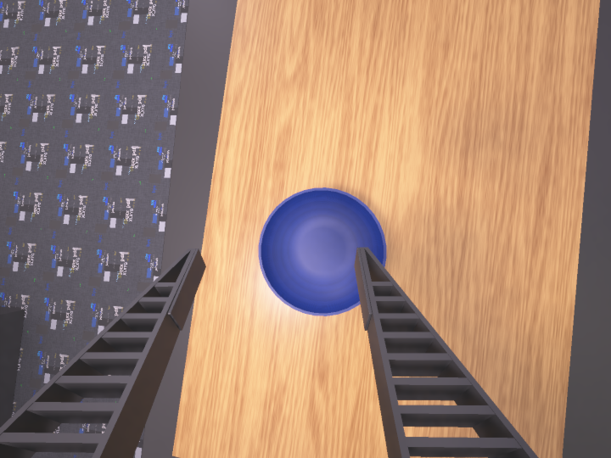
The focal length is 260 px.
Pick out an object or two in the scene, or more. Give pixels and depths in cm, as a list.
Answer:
- bowl [318, 249]: 32.4 cm

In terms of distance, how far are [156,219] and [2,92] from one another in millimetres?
1169

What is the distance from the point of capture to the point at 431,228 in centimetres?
31.3

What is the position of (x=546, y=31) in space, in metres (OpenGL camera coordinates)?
(0.285, 0.233, -0.310)

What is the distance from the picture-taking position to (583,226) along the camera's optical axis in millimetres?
294

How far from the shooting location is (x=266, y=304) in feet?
1.09

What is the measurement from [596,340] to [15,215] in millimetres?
2144

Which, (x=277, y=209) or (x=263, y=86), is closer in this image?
(x=277, y=209)

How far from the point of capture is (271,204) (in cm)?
33.9

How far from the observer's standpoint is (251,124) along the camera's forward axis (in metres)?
0.35

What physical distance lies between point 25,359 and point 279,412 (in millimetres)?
1752

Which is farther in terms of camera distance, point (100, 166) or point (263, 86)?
point (100, 166)

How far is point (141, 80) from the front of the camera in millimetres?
1334

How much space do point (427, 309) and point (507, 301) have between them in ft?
0.29

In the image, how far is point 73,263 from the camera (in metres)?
1.32

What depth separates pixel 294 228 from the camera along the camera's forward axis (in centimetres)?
32.7

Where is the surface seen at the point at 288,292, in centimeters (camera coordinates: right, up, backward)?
(-2.0, -7.4, -30.6)
